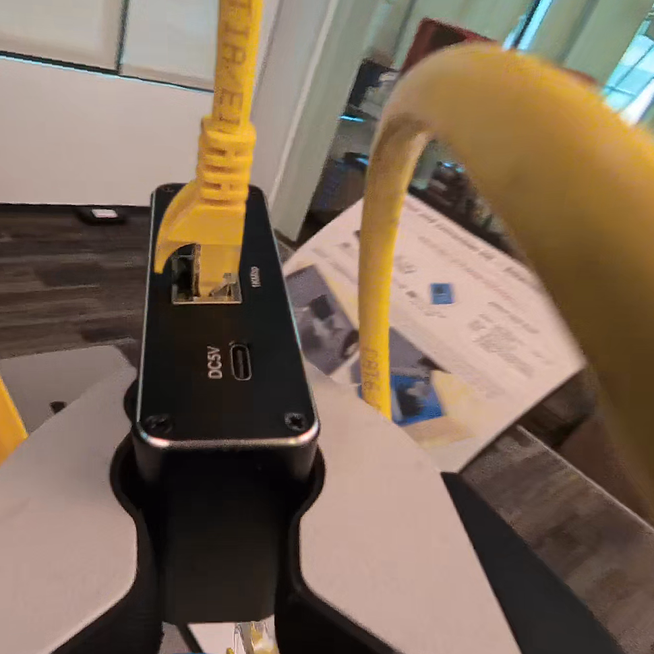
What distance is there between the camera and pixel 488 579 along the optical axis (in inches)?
2.98

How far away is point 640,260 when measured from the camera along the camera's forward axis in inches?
1.73

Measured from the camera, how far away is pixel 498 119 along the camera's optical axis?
5.6 cm

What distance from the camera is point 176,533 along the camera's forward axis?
0.289ft

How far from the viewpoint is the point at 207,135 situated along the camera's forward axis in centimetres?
9.4

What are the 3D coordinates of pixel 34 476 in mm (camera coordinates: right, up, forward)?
(-50, -26, 82)

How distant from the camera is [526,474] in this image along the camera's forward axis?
8.377 feet

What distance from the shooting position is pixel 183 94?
330.8 cm

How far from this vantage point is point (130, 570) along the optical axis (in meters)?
0.068

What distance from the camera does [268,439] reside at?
81 mm
